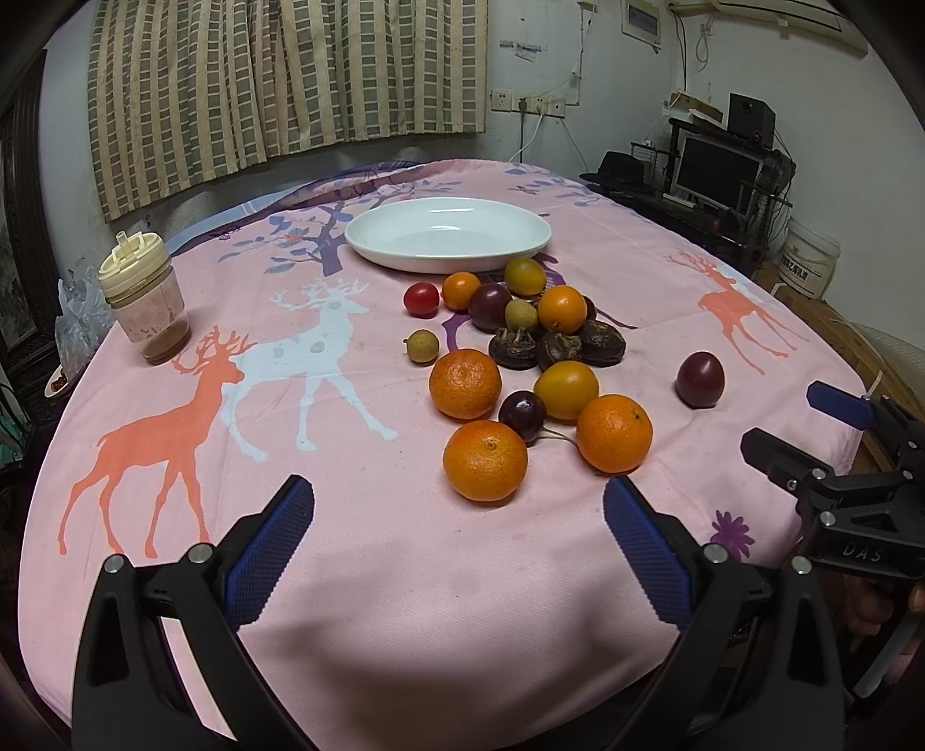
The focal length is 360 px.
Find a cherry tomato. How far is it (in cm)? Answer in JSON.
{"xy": [421, 299], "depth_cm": 29.8}
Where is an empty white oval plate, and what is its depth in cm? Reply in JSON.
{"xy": [448, 234], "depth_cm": 44.7}
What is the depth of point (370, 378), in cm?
25.0
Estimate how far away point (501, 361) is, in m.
0.25
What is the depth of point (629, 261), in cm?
40.4
